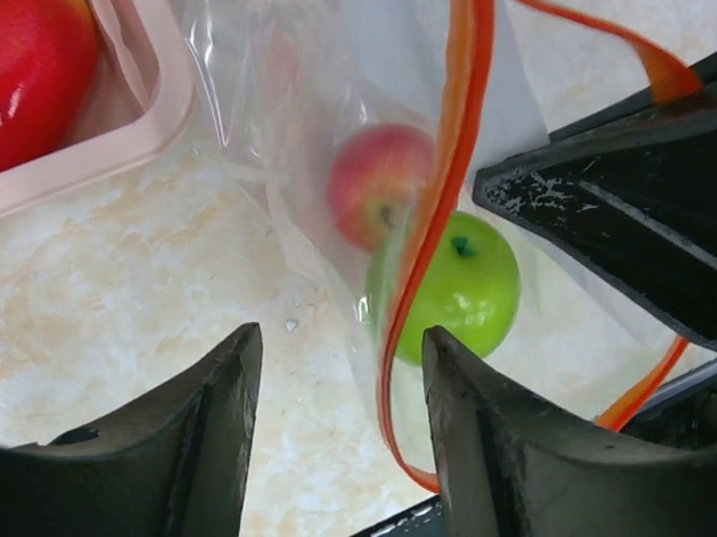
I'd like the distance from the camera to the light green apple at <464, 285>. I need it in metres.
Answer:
About 0.245 m.
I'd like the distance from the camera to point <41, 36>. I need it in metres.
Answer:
About 0.241 m.
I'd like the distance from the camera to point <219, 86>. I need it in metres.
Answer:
About 0.328 m.
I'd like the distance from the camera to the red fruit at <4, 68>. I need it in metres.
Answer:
About 0.233 m.
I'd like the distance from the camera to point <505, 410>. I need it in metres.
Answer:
About 0.088 m.
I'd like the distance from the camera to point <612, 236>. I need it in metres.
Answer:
About 0.144 m.
